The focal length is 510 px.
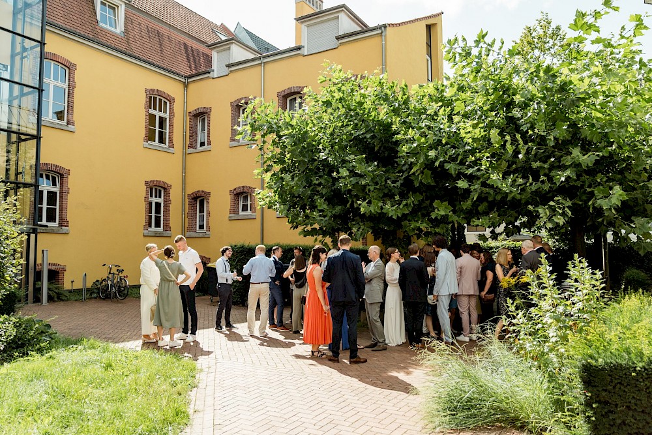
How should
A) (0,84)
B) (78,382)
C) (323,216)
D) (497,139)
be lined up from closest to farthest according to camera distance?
(78,382) → (497,139) → (323,216) → (0,84)

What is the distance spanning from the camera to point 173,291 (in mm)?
9055

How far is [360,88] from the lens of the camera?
39.8ft

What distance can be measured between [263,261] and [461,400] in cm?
646

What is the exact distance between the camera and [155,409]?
5133 mm

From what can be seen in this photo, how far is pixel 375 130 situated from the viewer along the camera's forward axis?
10.6 meters

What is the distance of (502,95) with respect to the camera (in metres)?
9.20

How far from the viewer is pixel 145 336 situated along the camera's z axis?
9.46m

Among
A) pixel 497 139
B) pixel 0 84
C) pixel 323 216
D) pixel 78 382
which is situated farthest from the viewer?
pixel 0 84

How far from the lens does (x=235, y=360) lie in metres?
7.98

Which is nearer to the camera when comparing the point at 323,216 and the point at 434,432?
the point at 434,432

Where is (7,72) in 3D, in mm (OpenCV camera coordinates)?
(-9231, -4214, 14664)

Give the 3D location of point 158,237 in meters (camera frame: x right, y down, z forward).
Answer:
(-7.03, 0.82, 21.17)

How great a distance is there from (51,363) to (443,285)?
6455mm

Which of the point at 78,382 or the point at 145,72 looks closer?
the point at 78,382

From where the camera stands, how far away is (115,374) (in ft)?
21.2

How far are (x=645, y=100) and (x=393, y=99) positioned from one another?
15.0 ft

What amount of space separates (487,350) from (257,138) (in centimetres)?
797

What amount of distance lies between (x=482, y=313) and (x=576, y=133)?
13.0 ft

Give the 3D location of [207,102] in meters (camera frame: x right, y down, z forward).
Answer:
(-5.21, -5.06, 22.17)

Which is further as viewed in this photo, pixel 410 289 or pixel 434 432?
pixel 410 289

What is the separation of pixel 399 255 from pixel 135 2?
20.6 m

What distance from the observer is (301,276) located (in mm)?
10734
